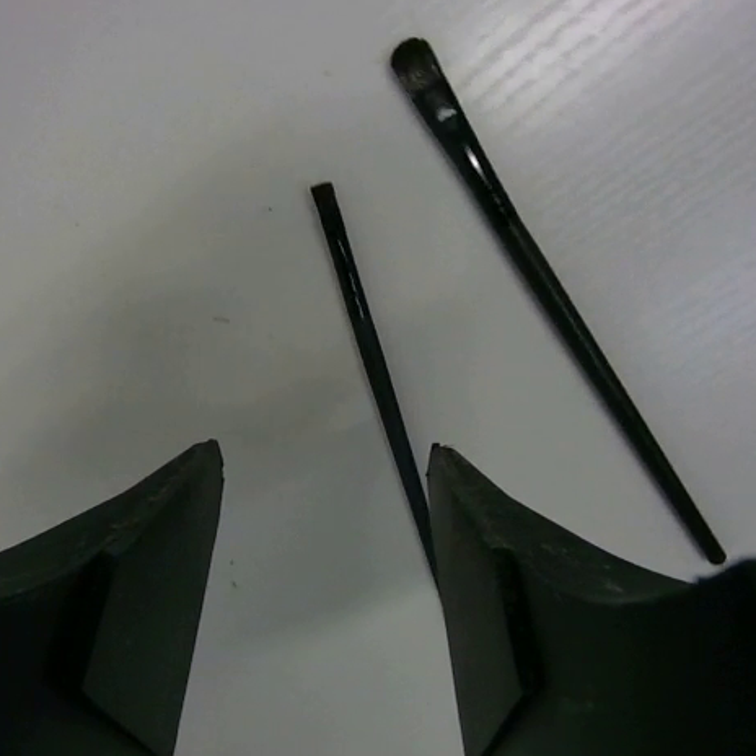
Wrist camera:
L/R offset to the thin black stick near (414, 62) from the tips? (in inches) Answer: right by 0.9 in
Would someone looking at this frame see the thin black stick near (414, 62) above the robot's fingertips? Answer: yes
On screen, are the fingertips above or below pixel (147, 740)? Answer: above
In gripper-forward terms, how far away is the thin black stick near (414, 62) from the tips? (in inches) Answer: 3.0 in
